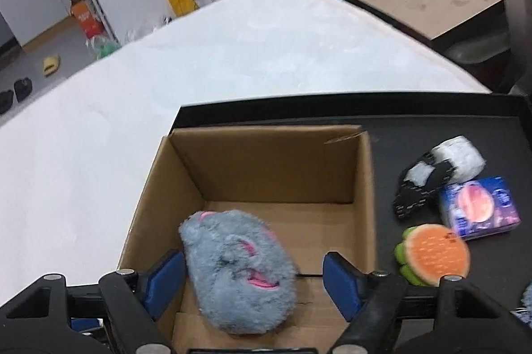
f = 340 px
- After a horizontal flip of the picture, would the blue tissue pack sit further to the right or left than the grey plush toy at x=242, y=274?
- Left
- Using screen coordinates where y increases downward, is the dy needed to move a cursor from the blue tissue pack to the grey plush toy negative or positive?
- Positive
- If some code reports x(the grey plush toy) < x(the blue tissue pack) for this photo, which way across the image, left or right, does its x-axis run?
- Right
